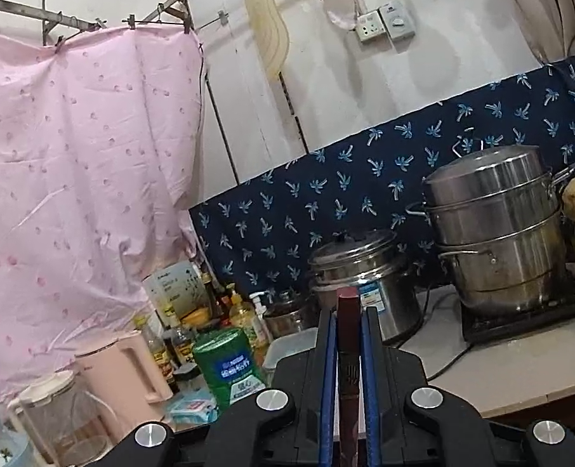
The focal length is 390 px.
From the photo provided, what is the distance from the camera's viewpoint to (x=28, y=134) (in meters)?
0.860

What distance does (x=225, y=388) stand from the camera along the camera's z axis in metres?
0.764

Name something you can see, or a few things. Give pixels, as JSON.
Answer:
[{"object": "dark red chopstick", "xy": [348, 434]}]

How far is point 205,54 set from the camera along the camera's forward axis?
1.361 m

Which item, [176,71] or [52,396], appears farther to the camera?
[176,71]

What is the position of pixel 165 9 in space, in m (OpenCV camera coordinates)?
(-0.465, -0.783, 1.194)

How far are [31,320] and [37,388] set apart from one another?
0.218 m

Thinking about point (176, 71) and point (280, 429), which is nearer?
point (280, 429)

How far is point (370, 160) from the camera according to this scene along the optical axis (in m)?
1.095

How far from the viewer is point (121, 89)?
1114 millimetres

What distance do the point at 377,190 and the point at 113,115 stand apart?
2.767 ft

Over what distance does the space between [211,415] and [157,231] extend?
0.648 m

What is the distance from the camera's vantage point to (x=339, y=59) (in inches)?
46.69

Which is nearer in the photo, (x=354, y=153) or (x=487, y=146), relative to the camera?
(x=487, y=146)

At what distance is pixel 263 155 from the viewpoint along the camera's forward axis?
134.8cm

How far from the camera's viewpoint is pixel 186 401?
882 millimetres

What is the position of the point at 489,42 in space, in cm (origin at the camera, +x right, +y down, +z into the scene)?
(60.2, -59.6, 99.6)

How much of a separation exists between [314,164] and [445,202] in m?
0.518
